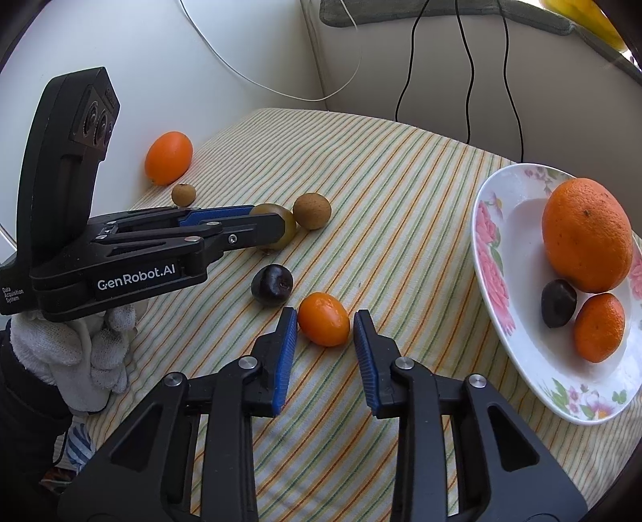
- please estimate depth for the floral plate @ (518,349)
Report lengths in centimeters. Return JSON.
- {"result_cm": 7.1}
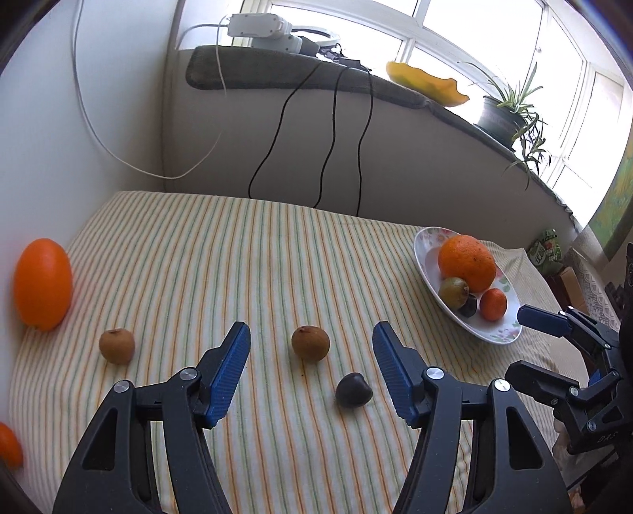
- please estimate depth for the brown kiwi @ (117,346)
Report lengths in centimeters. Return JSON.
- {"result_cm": 11.3}
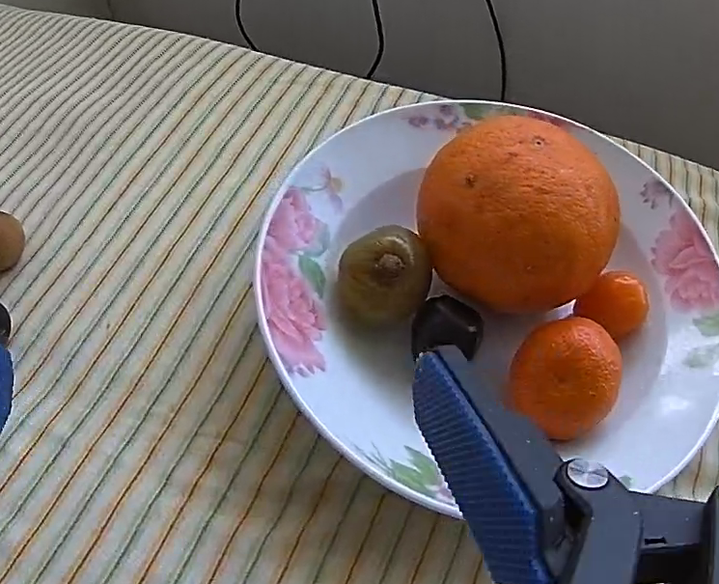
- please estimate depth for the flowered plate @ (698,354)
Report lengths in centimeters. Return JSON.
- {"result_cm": 18.5}
